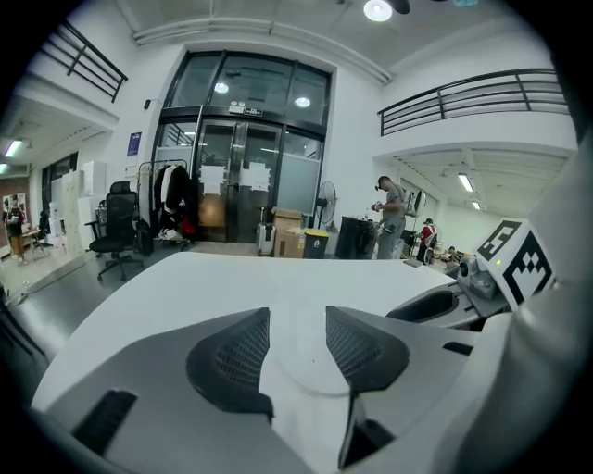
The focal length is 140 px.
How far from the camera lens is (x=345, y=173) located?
8.958ft

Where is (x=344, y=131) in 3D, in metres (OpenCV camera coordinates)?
(1.038, -2.318, 2.475)

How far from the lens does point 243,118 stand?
2.132m

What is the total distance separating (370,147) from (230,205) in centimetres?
338.0

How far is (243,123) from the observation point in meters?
2.169

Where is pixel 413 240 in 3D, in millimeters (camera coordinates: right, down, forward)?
(3376, 13, 3318)

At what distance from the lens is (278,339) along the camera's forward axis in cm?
20.2

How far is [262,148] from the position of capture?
2.435 m

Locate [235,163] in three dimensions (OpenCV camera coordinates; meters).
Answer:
(-1.147, -1.468, 2.370)

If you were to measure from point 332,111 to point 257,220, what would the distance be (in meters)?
2.906

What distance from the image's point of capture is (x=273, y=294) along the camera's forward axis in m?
0.314

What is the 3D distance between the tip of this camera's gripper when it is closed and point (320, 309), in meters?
0.206

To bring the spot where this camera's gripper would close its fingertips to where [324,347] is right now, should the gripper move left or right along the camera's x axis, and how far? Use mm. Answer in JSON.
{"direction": "right", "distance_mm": 40}

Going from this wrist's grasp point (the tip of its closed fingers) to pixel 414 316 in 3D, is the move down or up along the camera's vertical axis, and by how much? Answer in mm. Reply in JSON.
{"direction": "down", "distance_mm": 49}

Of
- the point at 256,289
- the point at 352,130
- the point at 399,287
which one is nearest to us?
the point at 256,289

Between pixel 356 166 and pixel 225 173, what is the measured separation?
2.728 meters

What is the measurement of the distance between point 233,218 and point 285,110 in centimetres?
257.8

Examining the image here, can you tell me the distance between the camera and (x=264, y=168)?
2.560 m

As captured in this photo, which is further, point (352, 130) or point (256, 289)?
point (352, 130)

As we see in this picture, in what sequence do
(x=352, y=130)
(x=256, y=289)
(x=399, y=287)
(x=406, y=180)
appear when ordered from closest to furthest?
(x=256, y=289), (x=399, y=287), (x=352, y=130), (x=406, y=180)

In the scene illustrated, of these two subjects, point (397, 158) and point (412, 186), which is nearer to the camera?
point (397, 158)

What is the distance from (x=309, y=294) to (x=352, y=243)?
2.366m

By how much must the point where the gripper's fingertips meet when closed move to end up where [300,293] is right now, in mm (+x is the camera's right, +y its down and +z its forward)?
(4, 81, 222)

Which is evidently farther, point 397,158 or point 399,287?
point 397,158

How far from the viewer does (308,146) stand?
2.683m

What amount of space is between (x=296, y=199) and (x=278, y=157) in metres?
0.932

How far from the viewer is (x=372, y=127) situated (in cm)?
257.4
